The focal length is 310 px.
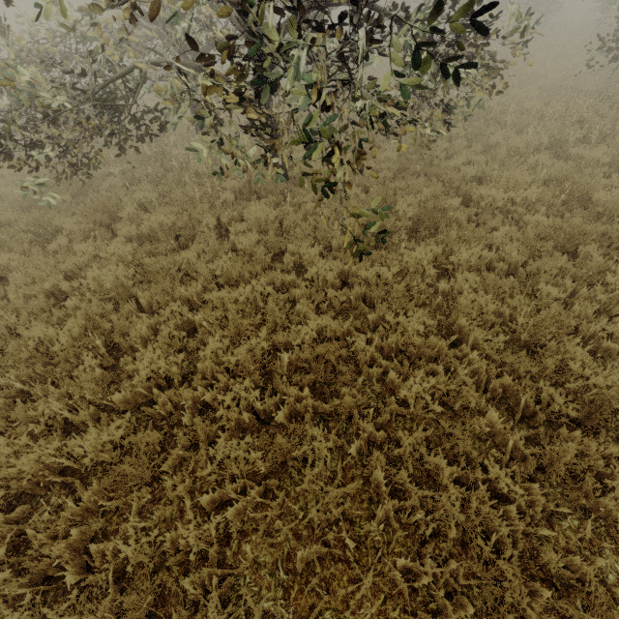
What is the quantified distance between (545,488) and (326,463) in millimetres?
2250

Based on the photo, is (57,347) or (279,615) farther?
(57,347)

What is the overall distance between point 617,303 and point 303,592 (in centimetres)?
577

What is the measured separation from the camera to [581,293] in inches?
185

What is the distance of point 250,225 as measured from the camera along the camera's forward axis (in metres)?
6.69

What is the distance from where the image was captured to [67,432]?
13.1 feet

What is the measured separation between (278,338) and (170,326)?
5.54ft

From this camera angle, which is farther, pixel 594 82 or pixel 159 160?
pixel 594 82

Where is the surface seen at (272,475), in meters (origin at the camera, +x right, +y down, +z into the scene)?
(-0.41, 1.85, 3.44)

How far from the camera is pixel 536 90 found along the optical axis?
13172mm

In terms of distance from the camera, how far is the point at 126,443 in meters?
3.62

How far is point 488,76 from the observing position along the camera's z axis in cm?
582

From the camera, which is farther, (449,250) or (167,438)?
(449,250)

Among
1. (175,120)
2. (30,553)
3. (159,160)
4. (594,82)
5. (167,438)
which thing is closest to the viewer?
(30,553)

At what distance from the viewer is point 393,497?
3.21 metres

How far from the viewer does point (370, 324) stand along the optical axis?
15.6 feet

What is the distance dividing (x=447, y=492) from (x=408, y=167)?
28.4 feet

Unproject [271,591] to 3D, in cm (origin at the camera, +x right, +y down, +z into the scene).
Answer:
(-34, 251, 276)

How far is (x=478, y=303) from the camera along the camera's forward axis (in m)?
4.97

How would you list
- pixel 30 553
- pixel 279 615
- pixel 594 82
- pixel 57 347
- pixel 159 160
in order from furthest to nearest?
pixel 594 82 > pixel 159 160 > pixel 57 347 > pixel 30 553 > pixel 279 615

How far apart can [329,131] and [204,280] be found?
3868 millimetres

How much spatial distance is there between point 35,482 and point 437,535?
4.25m

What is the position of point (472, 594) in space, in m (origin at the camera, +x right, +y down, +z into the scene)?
(1.39, 2.44, 2.65)
